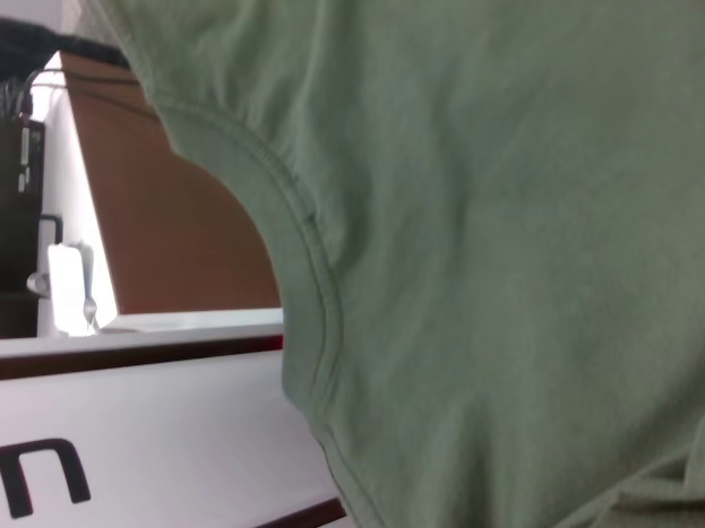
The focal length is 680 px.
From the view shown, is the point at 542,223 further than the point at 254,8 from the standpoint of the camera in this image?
No

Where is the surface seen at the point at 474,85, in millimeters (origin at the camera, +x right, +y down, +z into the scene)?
(42, -62, 238)

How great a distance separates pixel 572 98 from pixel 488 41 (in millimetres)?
36

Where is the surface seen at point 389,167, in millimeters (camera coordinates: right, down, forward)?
(14, -37, 265)

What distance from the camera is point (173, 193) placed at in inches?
21.68

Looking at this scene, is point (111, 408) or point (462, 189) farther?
point (111, 408)

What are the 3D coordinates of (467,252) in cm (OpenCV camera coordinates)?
(4.2, -0.4, 24.7)

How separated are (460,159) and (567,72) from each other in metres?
0.047

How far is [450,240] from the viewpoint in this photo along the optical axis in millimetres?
250

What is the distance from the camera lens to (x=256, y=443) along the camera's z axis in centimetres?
51.5

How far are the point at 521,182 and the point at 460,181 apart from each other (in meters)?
0.023

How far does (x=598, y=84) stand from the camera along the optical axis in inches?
8.38

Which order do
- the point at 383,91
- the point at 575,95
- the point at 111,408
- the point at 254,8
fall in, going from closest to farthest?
the point at 575,95 → the point at 383,91 → the point at 254,8 → the point at 111,408

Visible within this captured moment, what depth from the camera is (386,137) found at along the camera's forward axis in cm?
26.5

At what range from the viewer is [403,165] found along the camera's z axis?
26.0cm

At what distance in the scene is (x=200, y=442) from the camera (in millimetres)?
492

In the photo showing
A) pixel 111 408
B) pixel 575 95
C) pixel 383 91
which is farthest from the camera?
pixel 111 408

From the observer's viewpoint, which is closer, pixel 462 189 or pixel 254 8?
pixel 462 189

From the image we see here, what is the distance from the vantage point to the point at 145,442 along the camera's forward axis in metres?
0.472

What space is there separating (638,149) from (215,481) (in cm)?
37.7

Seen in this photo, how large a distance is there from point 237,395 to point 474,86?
1.164ft

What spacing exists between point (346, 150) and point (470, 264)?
0.234 feet

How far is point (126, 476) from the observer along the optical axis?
45.4cm
